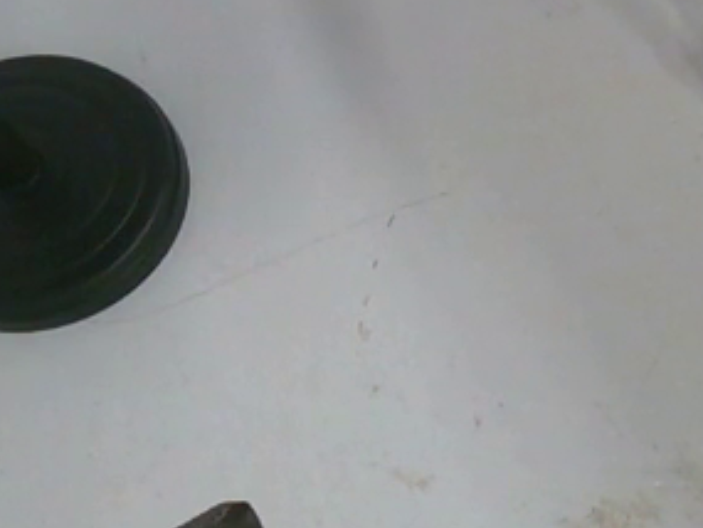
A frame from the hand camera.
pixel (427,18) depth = 46 centimeters
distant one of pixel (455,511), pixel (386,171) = pixel (386,171)
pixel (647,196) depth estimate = 41 centimeters
